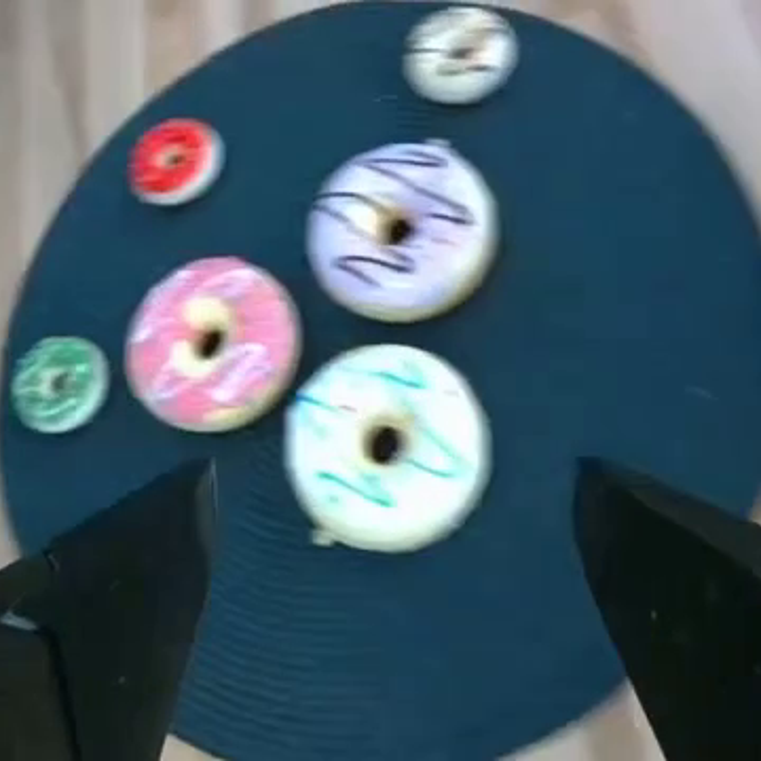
If a crop box centered on the white-frosted donut at (404, 210) were slid until it was centered on the pink frosted donut at (212, 339), would it slide right or left?
Left

Cropping steadily from the left border, which object starts losing pixels first: the pink frosted donut at (212, 339) or the white-frosted donut at (404, 210)?
The pink frosted donut

After rotating the image 180 degrees, would the white-frosted donut at (404, 210) be shown lower than the white donut at (385, 497)?
Yes

